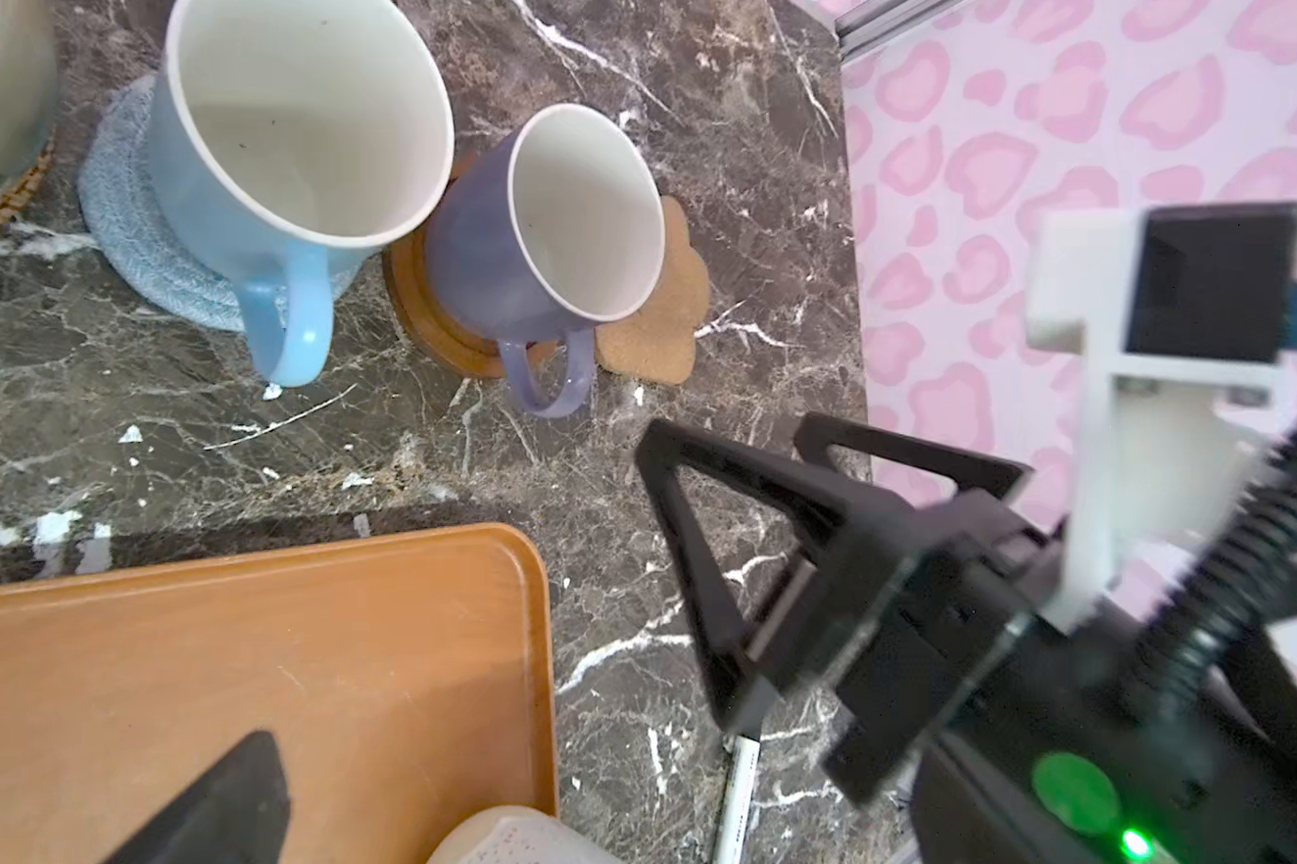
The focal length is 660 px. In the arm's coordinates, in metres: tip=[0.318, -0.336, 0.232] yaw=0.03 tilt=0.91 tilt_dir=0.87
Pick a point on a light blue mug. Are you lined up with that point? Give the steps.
Light blue mug: at (319, 45)
Going straight down, the gripper lands at: (217, 607)
Offset right in the picture: about -0.001 m
Offset up in the picture: about 0.181 m
Picture right, in the arm's axes = (cos(yaw), sin(yaw)) = (cos(0.03), sin(0.03)) = (1.000, 0.030)
Picture up, in the arm's axes = (-sin(yaw), cos(yaw)) = (-0.030, 1.000)
Move = offset right * picture right + offset up * picture up = -0.001 * (1.000, 0.030) + 0.181 * (-0.030, 1.000) = (-0.006, 0.181) m
Goal = tip + move = (0.318, -0.336) + (-0.006, 0.181) = (0.312, -0.155) m
Distance to move = sqrt((-0.006)^2 + 0.181^2) = 0.181 m
Lined up (within 0.02 m)? 0.181 >= 0.02, so no
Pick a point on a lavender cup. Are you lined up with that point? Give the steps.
Lavender cup: at (574, 241)
Going straight down, the gripper lands at: (217, 607)
Offset right in the picture: about 0.142 m
Offset up in the picture: about 0.162 m
Picture right, in the arm's axes = (cos(yaw), sin(yaw)) = (cos(0.03), sin(0.03)) = (1.000, 0.030)
Picture up, in the arm's axes = (-sin(yaw), cos(yaw)) = (-0.030, 1.000)
Move = offset right * picture right + offset up * picture up = 0.142 * (1.000, 0.030) + 0.162 * (-0.030, 1.000) = (0.137, 0.166) m
Goal = tip + move = (0.318, -0.336) + (0.137, 0.166) = (0.455, -0.170) m
Distance to move = sqrt(0.137^2 + 0.166^2) = 0.215 m
Lined up (within 0.02 m)? 0.215 >= 0.02, so no
